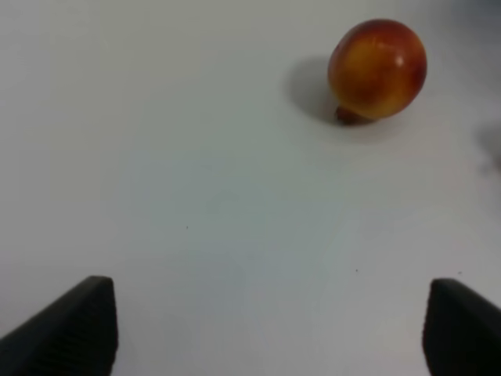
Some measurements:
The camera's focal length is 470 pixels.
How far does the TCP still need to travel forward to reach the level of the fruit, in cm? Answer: 26.3
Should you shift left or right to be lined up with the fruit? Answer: right
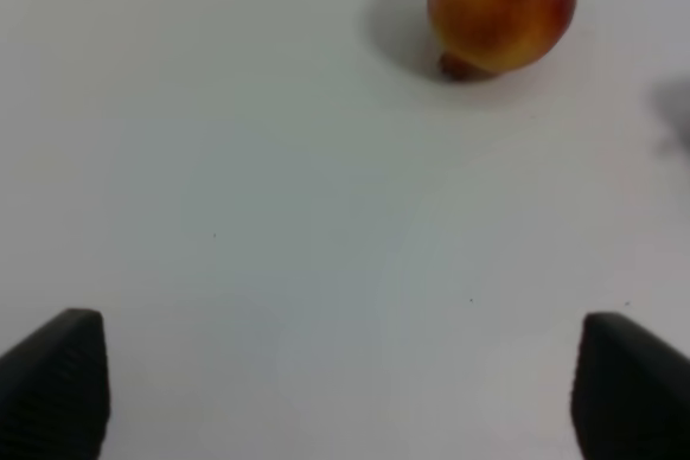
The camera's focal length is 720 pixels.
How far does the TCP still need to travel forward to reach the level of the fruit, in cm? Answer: 26.4
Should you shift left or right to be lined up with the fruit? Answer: right
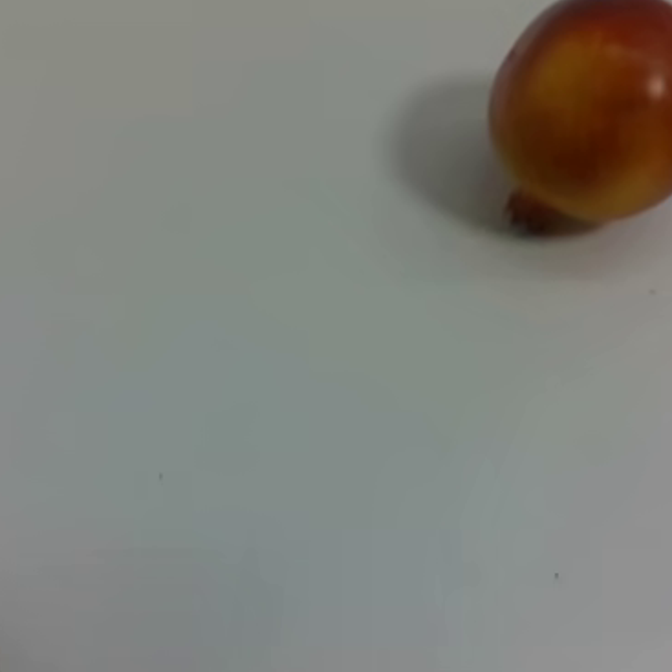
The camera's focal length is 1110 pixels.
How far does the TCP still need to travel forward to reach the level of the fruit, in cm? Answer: 26.4
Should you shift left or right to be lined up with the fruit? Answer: right
